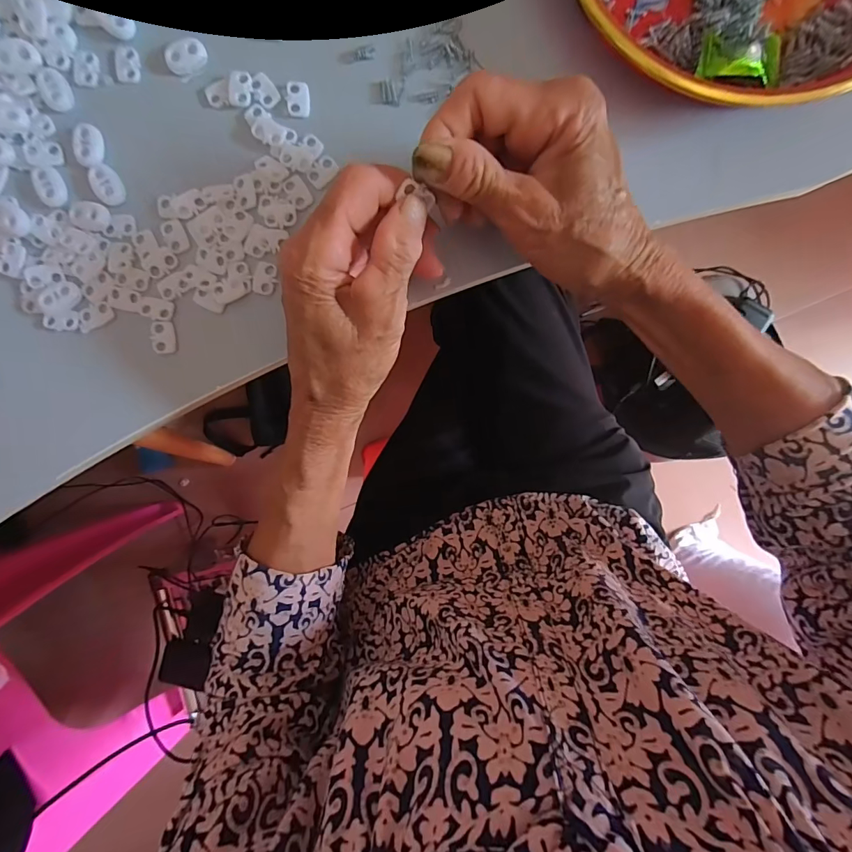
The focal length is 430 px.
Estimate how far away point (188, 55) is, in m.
0.232
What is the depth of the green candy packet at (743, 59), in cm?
22.6
